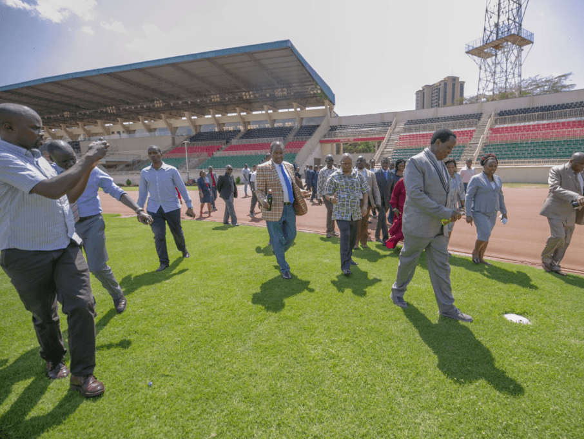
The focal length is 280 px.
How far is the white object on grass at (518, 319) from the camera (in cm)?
320.3
